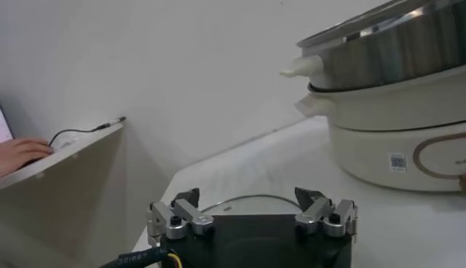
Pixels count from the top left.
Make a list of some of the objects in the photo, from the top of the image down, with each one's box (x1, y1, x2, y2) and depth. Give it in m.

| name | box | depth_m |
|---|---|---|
| white electric cooker | [281, 0, 466, 192] | 0.241 |
| laptop | [0, 106, 13, 143] | 0.701 |

